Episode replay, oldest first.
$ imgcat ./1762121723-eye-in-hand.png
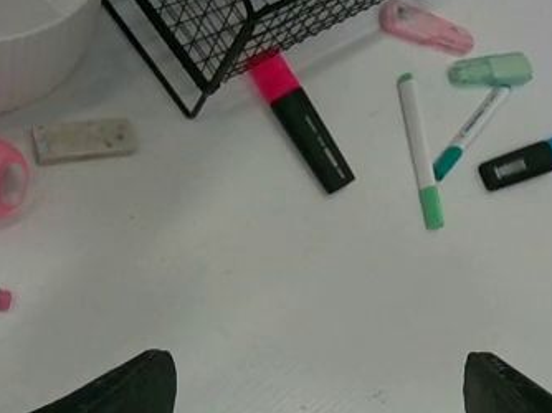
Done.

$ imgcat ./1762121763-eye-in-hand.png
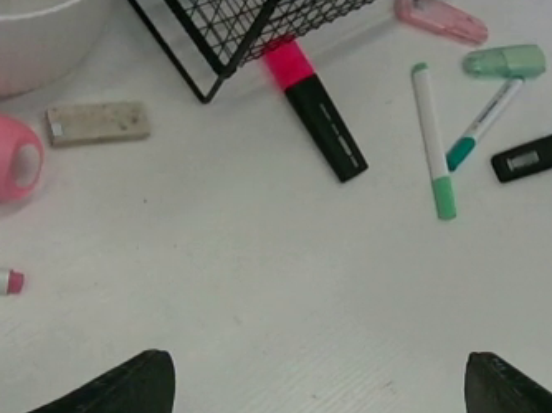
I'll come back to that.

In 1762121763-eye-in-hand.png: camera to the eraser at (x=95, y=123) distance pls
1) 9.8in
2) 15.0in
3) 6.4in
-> 2
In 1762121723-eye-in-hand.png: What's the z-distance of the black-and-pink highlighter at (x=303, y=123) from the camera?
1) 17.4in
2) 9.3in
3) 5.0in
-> 1
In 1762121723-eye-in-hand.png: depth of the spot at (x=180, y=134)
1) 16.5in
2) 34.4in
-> 1
